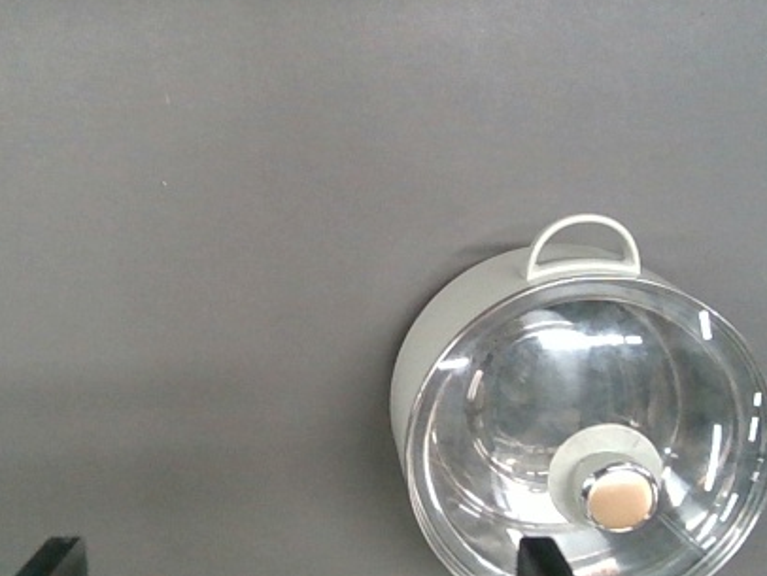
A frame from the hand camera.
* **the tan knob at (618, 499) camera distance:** 41.8 centimetres.
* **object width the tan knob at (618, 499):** 4.3 centimetres.
